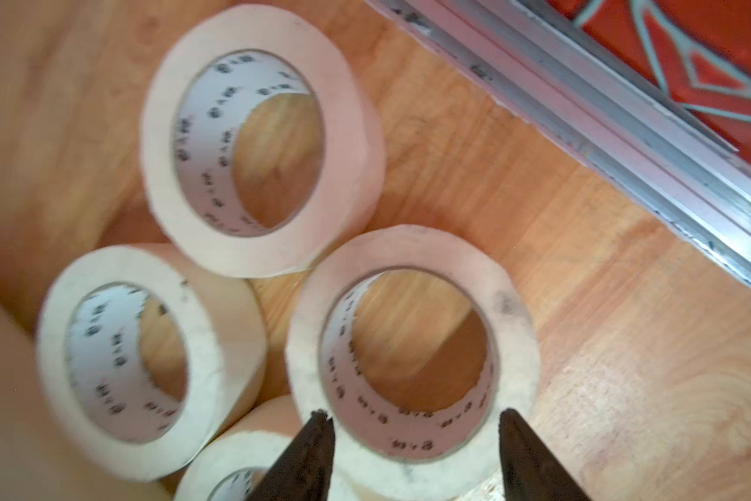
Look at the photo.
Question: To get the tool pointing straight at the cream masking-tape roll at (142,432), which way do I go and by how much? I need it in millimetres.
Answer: left: 153mm, down: 67mm

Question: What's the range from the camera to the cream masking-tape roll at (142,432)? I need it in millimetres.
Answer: 165mm

